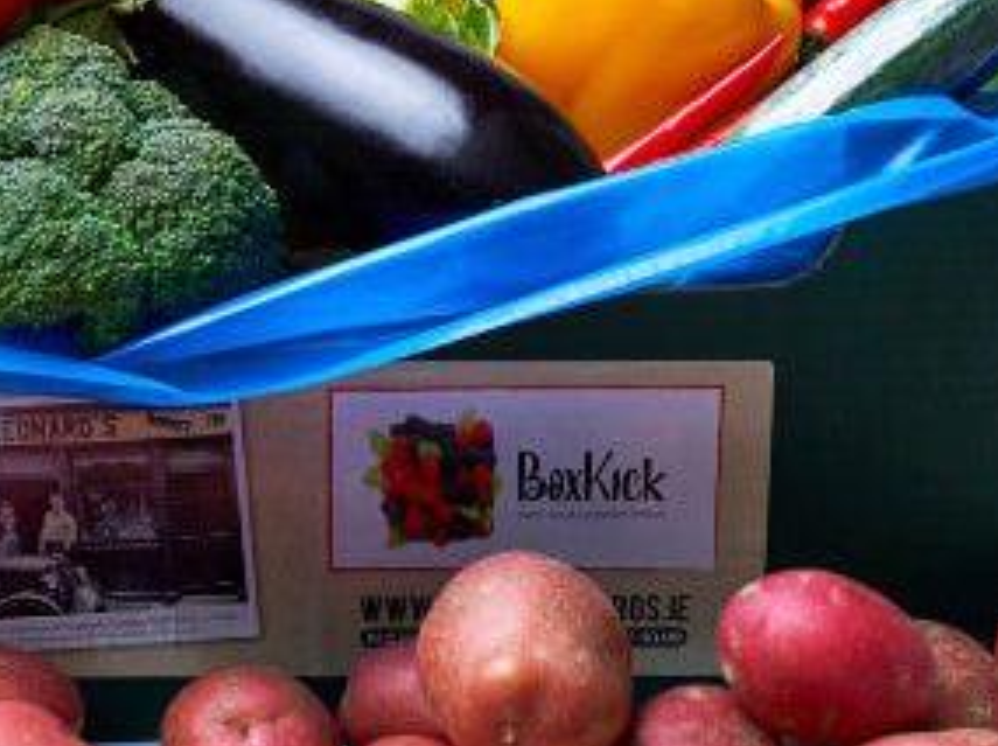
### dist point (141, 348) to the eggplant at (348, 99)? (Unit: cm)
~12 centimetres.

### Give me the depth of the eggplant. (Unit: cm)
~128 centimetres.

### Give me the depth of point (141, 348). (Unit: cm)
~123 centimetres.

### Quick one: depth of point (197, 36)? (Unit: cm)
~131 centimetres.

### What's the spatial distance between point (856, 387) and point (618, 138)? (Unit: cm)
~18 centimetres.

